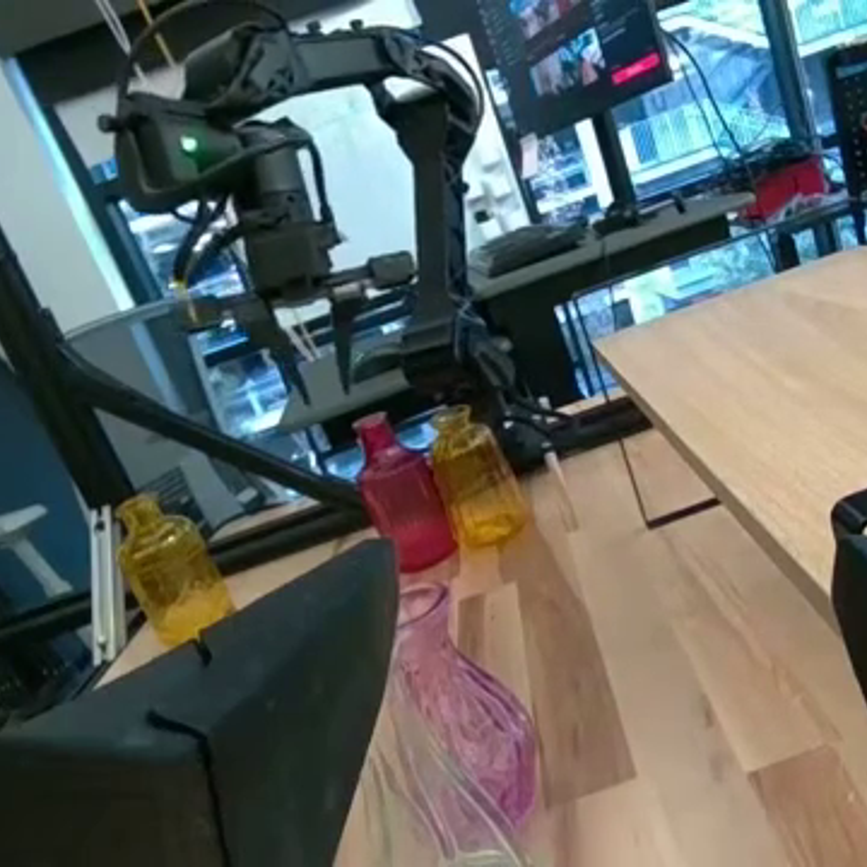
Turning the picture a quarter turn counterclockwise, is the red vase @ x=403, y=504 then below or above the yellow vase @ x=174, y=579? above
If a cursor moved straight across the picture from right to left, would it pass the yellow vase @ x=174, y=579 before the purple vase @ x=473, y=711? no
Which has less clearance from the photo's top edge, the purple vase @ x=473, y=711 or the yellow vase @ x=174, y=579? the yellow vase
